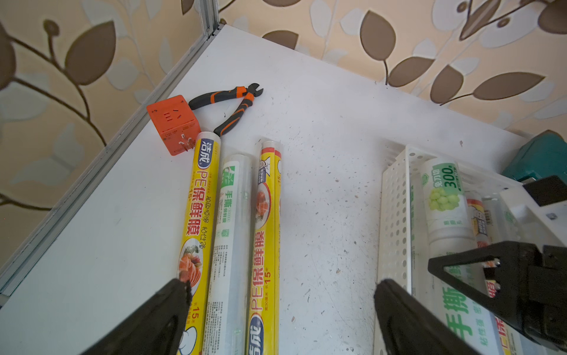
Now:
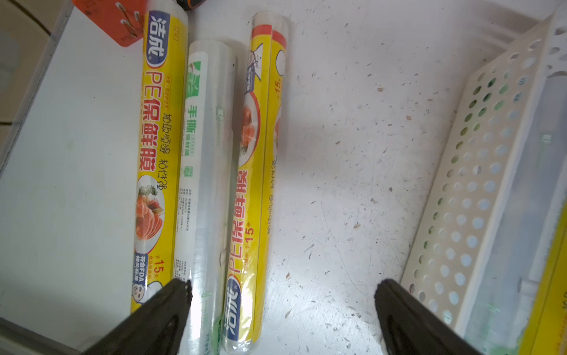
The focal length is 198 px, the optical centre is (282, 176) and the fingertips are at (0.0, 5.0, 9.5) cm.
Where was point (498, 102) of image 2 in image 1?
[397, 186]
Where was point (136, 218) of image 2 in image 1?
[180, 272]
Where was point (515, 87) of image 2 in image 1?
[402, 178]
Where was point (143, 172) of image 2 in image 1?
[190, 236]
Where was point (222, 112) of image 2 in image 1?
[247, 194]
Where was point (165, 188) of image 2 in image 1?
[204, 248]
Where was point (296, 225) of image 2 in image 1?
[296, 274]
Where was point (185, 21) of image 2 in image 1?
[220, 143]
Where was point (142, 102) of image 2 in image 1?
[192, 189]
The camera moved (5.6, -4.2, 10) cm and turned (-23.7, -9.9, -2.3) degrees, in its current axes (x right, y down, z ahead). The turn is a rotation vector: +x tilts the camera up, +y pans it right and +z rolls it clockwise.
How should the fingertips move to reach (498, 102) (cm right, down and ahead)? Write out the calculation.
In image 1: (397, 186)
Lens distortion: small
Corrected for the turn = (397, 186) rotated by (23.7, 9.9, 2.3) degrees = (460, 103)
Shift in x = 460 - 498 = -38 px
Pixels from centre = 460 - 282 = 178 px
Depth = (focal length · move right - pixels from centre · move ahead) / shift = (198 · 5.6 - 178 · 10) / (-38) = (1108.8 - 1780) / (-38) = -671.2 / (-38) = 17.7 cm
Right of the camera ≈ 19.4 cm
Down from the camera ≈ -6.1 cm
Offset = (right, down, depth) - fingertips = (19.4, -6.1, 17.7) - (0.0, 5.0, 9.5) = (19.4, -11.1, 8.2) cm
Between the fingers? no
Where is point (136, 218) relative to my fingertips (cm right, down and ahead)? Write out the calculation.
In image 1: (180, 272)
Lens distortion: small
Corrected for the turn = (180, 272) rotated by (23.7, 9.9, 2.3) degrees = (226, 178)
Shift in x = 226 - 136 = 90 px
Pixels from centre = 226 - 282 = -56 px
Depth = (focal length · move right - pixels from centre · move ahead) / shift = (198 · 5.6 - (-56) · 10) / 90 = (1108.8 - (-560)) / 90 = 1668.8 / 90 = 18.5 cm
Right of the camera ≈ -13.7 cm
Down from the camera ≈ 3.7 cm
Offset = (right, down, depth) - fingertips = (-13.7, 3.7, 18.5) - (0.0, 5.0, 9.5) = (-13.7, -1.3, 9.0) cm
Between the fingers? no
